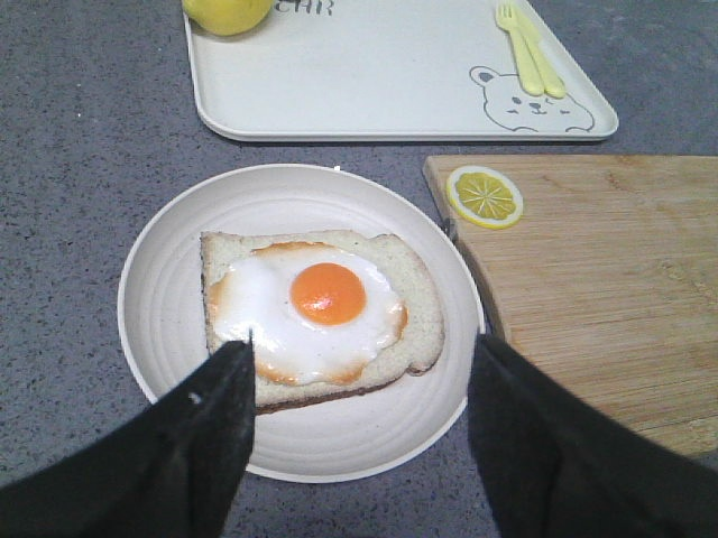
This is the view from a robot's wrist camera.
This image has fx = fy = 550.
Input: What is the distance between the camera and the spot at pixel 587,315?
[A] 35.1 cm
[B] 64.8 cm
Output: [A] 35.1 cm
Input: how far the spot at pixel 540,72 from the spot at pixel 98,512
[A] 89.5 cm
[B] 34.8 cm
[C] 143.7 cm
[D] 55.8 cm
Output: [D] 55.8 cm
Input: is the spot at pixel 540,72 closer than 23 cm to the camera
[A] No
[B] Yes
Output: [A] No
